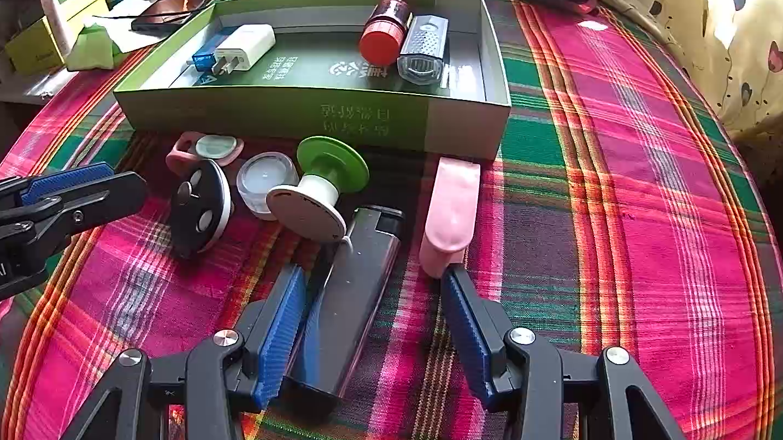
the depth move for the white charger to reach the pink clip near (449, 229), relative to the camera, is closer
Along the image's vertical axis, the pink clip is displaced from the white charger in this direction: down.
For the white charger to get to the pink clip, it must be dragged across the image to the right.
